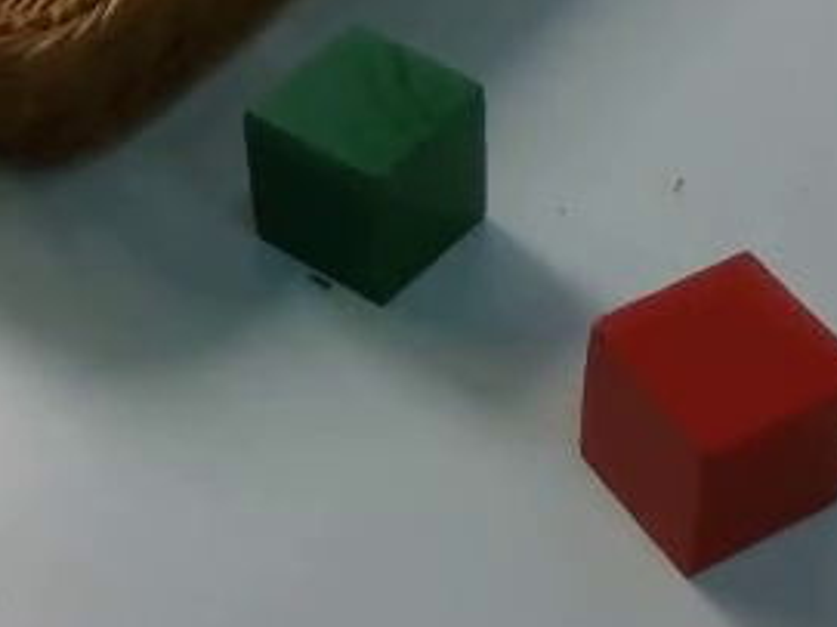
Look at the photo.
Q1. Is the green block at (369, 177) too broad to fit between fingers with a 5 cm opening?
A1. Yes

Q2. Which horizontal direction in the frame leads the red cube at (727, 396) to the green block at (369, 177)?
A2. Left

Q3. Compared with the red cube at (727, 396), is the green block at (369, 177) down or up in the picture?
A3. Up

